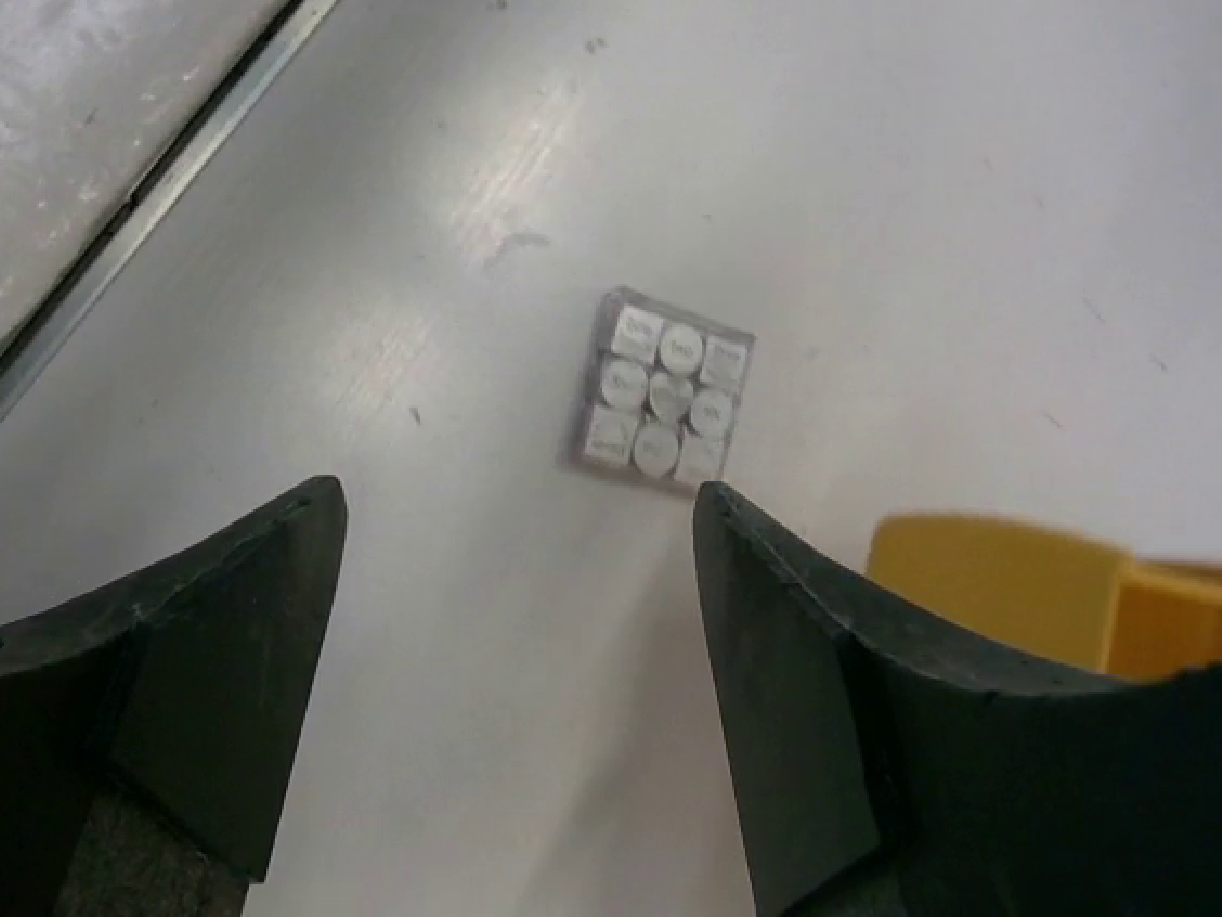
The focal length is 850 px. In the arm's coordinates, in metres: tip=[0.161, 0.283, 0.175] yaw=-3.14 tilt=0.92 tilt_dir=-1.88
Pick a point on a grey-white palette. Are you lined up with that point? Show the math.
Grey-white palette: at (664, 395)
Going straight down, the gripper lands at: (357, 439)
Gap right in the image ≈ 0.122 m
Gap up in the image ≈ 0.016 m
Image right, in the arm's axes = (cos(yaw), sin(yaw)) = (cos(-3.14), sin(-3.14)) = (-1.000, -0.002)
Image up, in the arm's axes = (-sin(yaw), cos(yaw)) = (0.002, -1.000)
Move = gap right × image right + gap up × image up = 0.122 × (-1.000, -0.002) + 0.016 × (0.002, -1.000) = (-0.122, -0.016) m
New position = tip + move = (0.161, 0.283) + (-0.122, -0.016) = (0.039, 0.267) m
Length of the move = √((-0.122)² + (-0.016)²) = 0.123 m
Lined up (within 0.02 m)? 0.123 ≥ 0.02, so no
